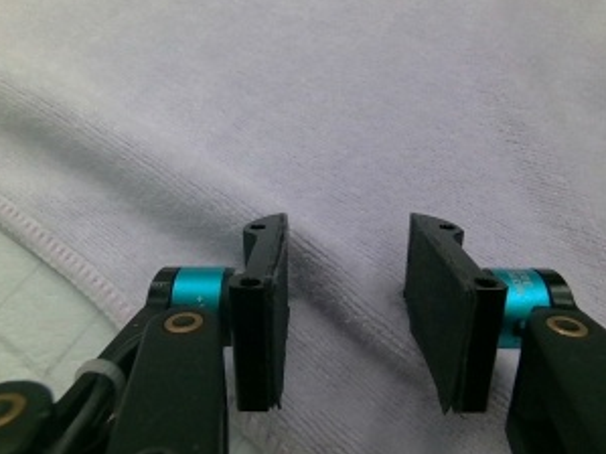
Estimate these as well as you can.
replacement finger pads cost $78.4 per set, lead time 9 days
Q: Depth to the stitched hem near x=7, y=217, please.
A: 126 mm
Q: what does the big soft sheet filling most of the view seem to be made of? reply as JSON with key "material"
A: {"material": "fabric"}
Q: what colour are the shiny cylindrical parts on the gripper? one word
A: Teal
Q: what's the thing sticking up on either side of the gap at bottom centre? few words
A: black gripper jaws
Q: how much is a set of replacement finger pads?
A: A set of replacement finger pads costs $78.4.
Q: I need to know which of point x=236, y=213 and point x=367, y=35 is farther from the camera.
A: point x=367, y=35
